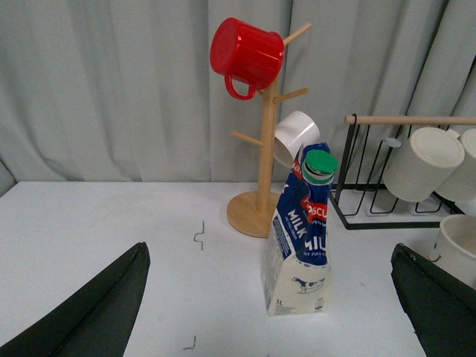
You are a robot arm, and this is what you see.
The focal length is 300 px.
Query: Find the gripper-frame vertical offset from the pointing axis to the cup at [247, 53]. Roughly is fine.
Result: You'd move 3 cm up.
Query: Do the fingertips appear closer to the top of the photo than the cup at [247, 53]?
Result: No.
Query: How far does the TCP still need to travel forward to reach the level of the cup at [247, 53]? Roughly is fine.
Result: About 29 cm, forward only.
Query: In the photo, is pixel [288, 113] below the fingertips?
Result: No.
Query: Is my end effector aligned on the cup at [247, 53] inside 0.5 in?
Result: no
